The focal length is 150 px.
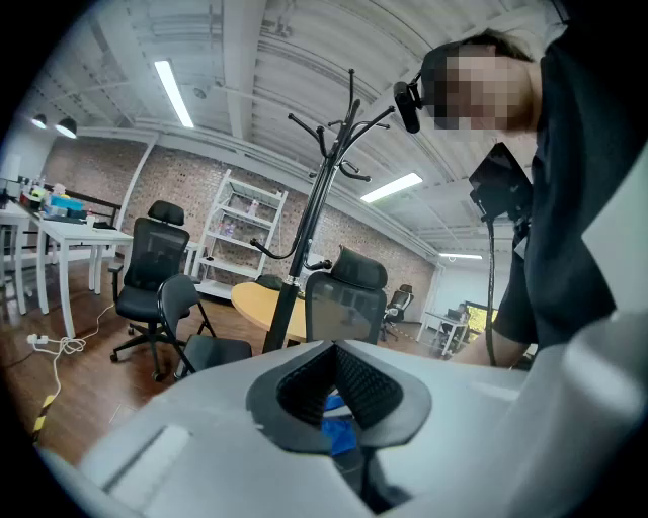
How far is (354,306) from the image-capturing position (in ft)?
2.28

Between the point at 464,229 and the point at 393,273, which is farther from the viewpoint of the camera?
the point at 393,273

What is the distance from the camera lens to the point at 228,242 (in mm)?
2421

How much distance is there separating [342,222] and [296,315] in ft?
9.36

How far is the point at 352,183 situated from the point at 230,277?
9.858ft

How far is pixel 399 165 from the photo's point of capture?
2090mm

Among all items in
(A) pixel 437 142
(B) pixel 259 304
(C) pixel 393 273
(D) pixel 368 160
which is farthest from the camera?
(C) pixel 393 273

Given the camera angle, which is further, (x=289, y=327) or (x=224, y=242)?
(x=224, y=242)

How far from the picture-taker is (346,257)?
0.64 meters

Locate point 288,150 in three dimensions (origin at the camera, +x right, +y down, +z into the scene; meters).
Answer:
(-0.791, -2.146, 2.498)

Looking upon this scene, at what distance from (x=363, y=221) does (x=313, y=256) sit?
1.50m

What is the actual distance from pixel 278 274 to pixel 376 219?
8.461 feet

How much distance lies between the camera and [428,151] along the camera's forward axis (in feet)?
5.26

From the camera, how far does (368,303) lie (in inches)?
29.49

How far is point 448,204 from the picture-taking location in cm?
239.5

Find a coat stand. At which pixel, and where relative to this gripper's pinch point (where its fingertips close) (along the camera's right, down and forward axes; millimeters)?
[314, 202], offset (-49, -217, 296)

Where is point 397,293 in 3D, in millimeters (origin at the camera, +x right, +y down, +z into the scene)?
(1523, 725, 3210)

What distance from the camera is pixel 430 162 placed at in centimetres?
176.8
